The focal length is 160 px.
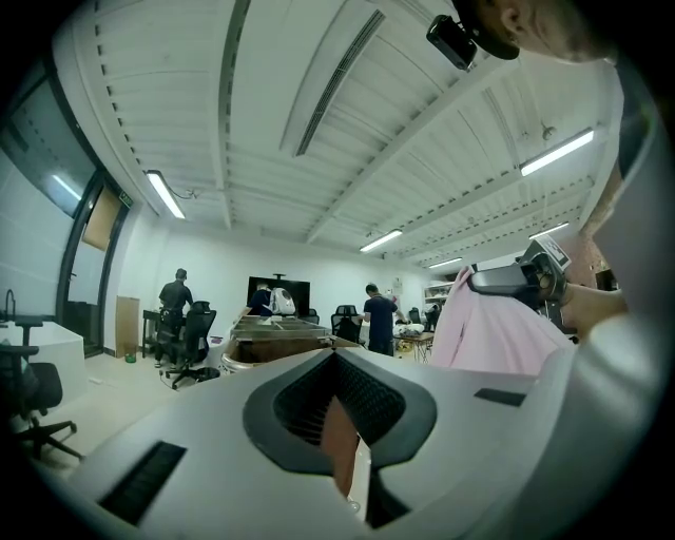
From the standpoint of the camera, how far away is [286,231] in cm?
377.9

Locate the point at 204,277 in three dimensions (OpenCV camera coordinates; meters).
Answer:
(-2.644, 0.205, 2.679)

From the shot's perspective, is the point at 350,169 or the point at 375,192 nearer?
the point at 350,169

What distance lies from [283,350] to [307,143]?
5.630 feet

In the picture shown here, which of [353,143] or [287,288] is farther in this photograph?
[287,288]

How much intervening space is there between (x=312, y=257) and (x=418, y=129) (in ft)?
10.867

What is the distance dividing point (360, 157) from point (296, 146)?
0.890m

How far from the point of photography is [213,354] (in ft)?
5.718

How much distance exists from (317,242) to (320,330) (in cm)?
354.3

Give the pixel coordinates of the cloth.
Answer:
(496, 339)

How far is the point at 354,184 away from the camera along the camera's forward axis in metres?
2.173

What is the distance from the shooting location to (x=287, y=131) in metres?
1.151

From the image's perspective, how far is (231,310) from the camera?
2.871 metres

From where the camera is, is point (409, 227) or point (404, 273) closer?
point (409, 227)

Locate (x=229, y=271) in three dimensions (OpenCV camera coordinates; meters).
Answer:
(-2.213, 0.080, 2.977)

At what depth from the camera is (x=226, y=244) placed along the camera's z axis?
119.20 inches

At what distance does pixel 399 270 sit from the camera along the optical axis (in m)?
5.204

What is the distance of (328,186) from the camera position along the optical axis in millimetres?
2313
